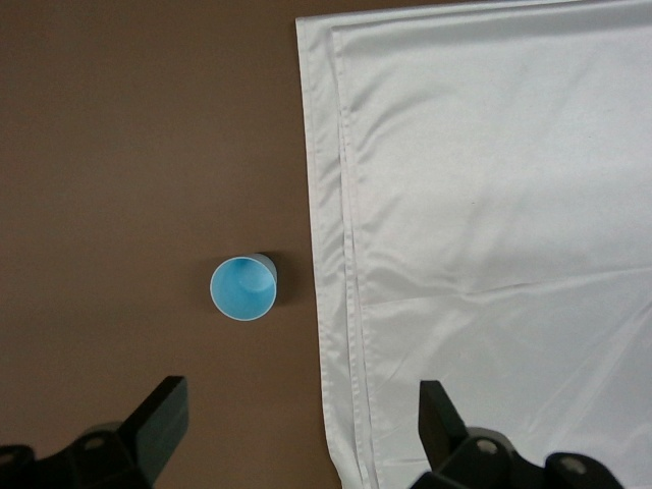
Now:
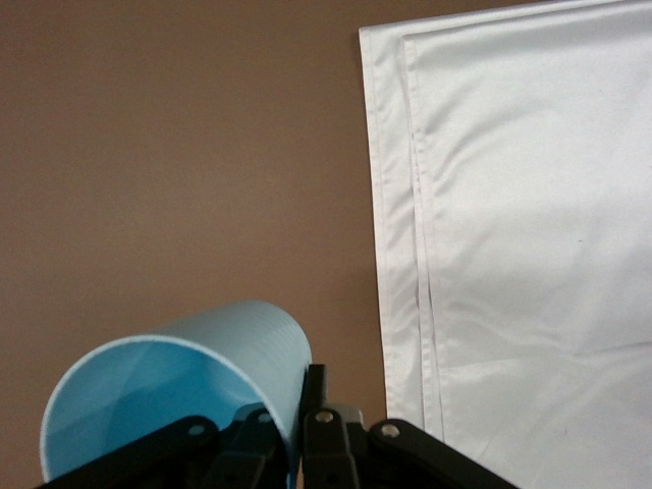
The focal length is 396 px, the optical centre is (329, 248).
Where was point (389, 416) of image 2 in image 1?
[320, 344]
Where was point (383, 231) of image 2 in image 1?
[315, 192]
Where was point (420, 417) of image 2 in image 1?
[345, 345]
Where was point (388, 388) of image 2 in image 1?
[320, 322]
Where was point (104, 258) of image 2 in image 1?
[75, 213]
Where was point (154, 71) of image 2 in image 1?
[116, 48]
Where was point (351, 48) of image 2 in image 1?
[289, 35]
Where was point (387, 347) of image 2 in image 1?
[319, 288]
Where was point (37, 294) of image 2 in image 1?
[15, 244]
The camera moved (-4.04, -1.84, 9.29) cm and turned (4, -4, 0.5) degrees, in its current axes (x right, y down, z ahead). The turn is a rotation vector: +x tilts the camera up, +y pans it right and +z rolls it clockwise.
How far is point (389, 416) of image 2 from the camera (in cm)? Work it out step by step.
Same point in image 1: (320, 344)
Lens distortion: small
Corrected for the turn = (320, 344) rotated by (-4, 4, -0.5) degrees = (349, 374)
Shift in y = 374 - 416 = -42 px
Pixels from centre = 374 - 248 = 126 px
Depth = (focal length * move down - pixels from centre * move ahead) / shift = (396 * (-1.84) - 126 * 9.29) / (-42) = (-728.64 - 1170.54) / (-42) = -1899.18 / (-42) = 45.2 cm
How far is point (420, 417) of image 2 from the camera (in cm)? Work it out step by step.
Same point in image 1: (345, 345)
Lens distortion: small
Corrected for the turn = (345, 345) rotated by (-4, 4, -0.5) degrees = (374, 375)
Shift in x = 374 - 420 = -46 px
Pixels from centre = 374 - 329 = 45 px
Depth = (focal length * move right - pixels from centre * move ahead) / shift = (396 * (-4.04) - 45 * 9.29) / (-46) = (-1599.84 - 418.05) / (-46) = -2017.89 / (-46) = 43.9 cm
